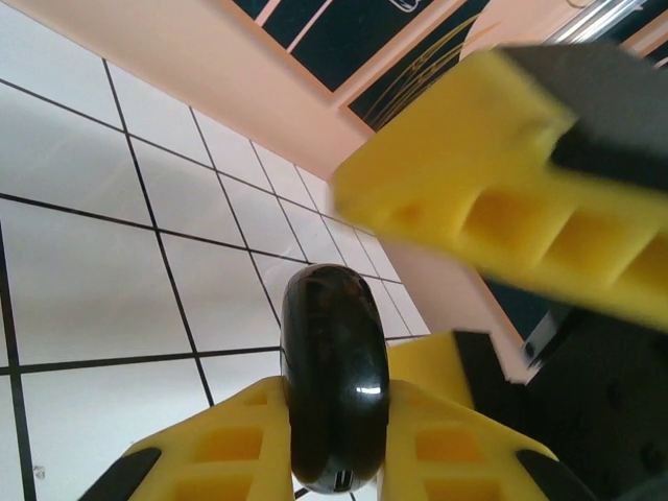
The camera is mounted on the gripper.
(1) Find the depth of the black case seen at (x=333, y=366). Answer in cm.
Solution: 7.2 cm.
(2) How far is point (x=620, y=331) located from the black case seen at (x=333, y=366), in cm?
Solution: 8.6 cm.
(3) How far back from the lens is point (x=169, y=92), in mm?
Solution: 447 mm.
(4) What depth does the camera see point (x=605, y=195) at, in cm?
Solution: 5.4 cm.
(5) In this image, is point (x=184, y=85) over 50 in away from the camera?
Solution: No.
